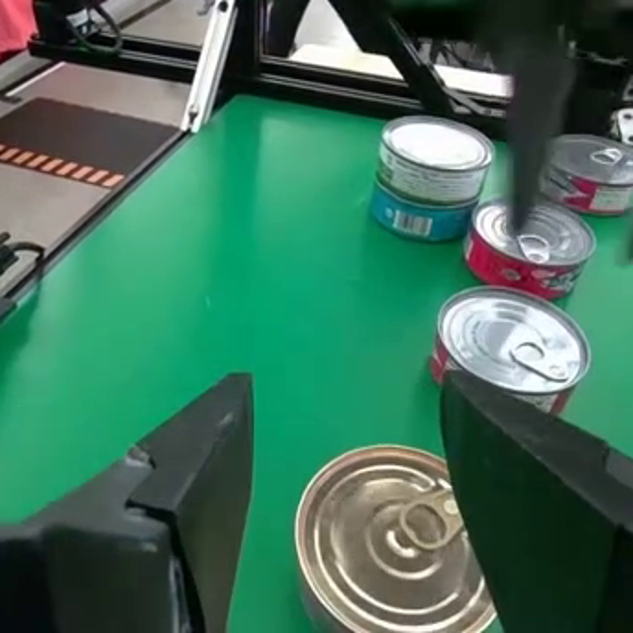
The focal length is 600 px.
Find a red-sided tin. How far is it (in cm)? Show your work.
Position in the image: (532, 262)
Opposite edges: (470, 231), (586, 261)
Size in pixels = sqrt((586 - 470)**2 + (261 - 231)**2) = 120 px
True size ~ 7.8 cm
Depth = focal length * true size / size in pixels = 600 * 7.8 / 120 = 39.0 cm
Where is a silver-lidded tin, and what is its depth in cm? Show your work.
Position in the image: (512, 339)
Opposite edges: (438, 324), (587, 367)
Size in pixels = sqrt((587 - 438)**2 + (367 - 324)**2) = 155 px
True size ~ 8.3 cm
Depth = focal length * true size / size in pixels = 600 * 8.3 / 155 = 32.1 cm
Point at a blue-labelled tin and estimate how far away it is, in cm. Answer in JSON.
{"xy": [422, 221], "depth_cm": 46.1}
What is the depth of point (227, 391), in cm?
9.7
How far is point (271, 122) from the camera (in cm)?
62.9
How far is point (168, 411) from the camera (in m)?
0.34
